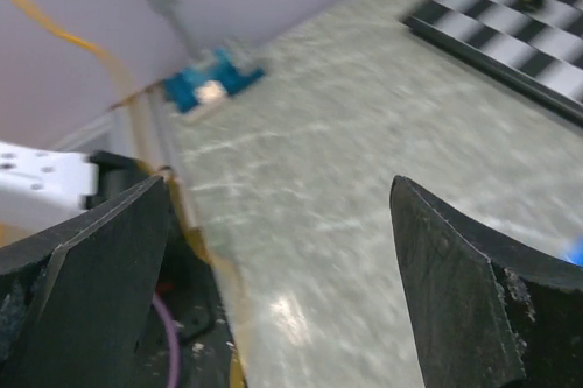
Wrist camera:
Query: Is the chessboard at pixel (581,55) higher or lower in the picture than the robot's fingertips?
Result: higher
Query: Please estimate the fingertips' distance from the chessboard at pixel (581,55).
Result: approximately 0.444 metres
